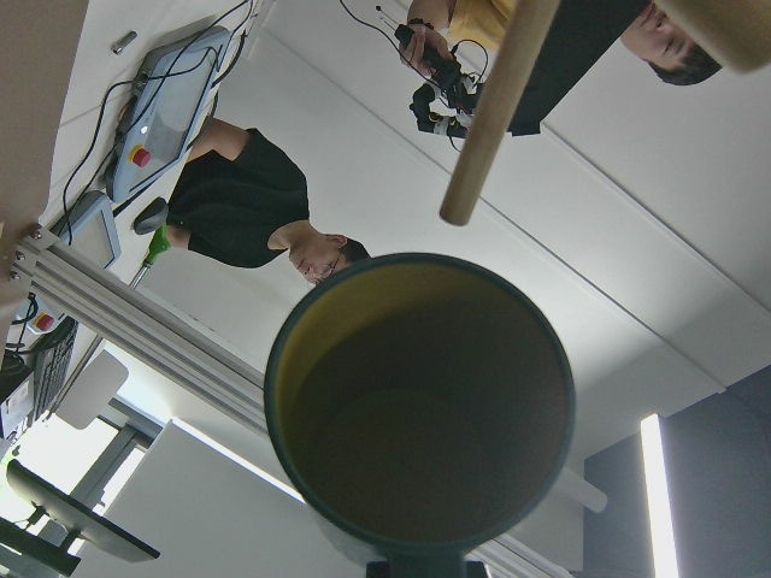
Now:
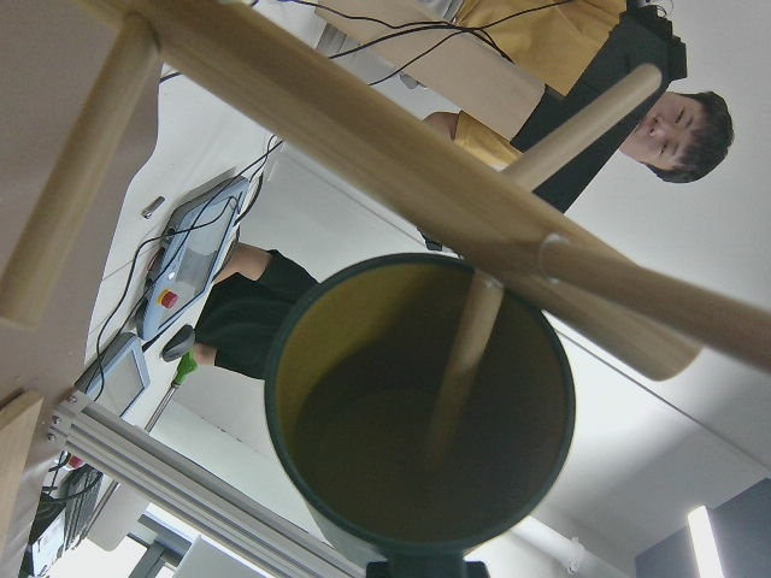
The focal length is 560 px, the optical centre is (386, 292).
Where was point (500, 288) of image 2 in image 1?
moved
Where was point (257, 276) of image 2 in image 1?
[234, 155]
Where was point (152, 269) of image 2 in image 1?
[122, 120]
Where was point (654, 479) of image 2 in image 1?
[612, 388]
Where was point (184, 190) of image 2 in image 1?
[158, 31]
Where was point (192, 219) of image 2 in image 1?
[167, 65]
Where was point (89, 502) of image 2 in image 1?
[59, 374]
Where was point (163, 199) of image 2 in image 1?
[135, 34]
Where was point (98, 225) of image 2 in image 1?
[61, 16]
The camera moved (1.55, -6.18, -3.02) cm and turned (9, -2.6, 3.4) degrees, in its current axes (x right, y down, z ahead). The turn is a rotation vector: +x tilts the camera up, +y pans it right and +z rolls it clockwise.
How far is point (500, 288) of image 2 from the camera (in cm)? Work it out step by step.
In image 1: it moved, so can't triangulate
Depth: about 15.8 cm
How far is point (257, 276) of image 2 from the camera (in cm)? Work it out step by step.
In image 1: (234, 155)
Lens distortion: small
Without the rotation = (234, 155) rotated by (-9, 2.6, -3.4) degrees = (259, 255)
Shift in y = 255 - 276 = -21 px
Pixels from centre = 255 - 292 = -37 px
Depth = (focal length * move down - pixels from centre * move ahead) / shift = (560 * (-6.18) - (-37) * (-3.02)) / (-21) = (-3460.8 - 111.74) / (-21) = -3572.54 / (-21) = 170.1 cm
